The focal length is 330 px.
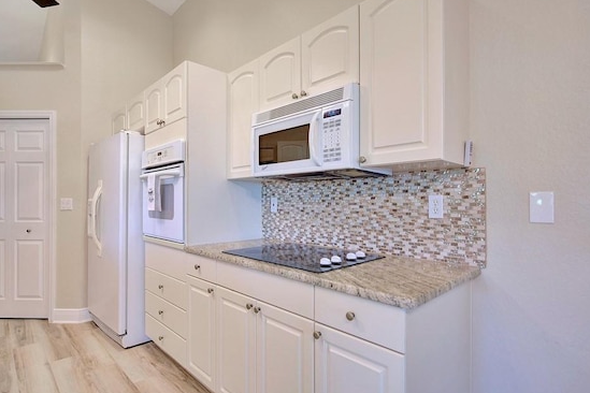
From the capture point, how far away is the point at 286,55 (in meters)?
1.89

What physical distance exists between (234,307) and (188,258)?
1.82ft

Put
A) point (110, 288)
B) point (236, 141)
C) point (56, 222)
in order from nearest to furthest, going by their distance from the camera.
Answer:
point (236, 141) < point (110, 288) < point (56, 222)

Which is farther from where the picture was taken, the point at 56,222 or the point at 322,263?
the point at 56,222

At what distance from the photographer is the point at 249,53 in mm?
2690

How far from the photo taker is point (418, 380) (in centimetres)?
108

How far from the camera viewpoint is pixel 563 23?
1255mm

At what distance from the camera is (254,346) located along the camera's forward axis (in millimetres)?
1546

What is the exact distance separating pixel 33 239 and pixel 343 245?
3.16 m

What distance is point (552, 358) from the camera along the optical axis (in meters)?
1.28

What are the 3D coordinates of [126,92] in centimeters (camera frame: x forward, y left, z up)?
(351, 177, 109)

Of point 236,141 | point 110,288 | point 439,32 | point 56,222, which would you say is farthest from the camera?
point 56,222

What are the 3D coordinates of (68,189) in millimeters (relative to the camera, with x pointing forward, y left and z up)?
(3228, 2189, 66)

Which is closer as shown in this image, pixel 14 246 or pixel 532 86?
pixel 532 86

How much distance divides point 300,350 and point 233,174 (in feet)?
4.24

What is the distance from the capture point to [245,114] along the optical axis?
2.17 m

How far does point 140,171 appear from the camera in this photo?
265 cm

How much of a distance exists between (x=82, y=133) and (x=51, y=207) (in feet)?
2.55

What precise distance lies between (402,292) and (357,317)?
19 centimetres

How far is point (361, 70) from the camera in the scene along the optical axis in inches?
60.2

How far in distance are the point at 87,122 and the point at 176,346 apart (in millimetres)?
2382

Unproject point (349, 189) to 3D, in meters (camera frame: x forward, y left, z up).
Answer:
(1.93, -0.33, 0.04)
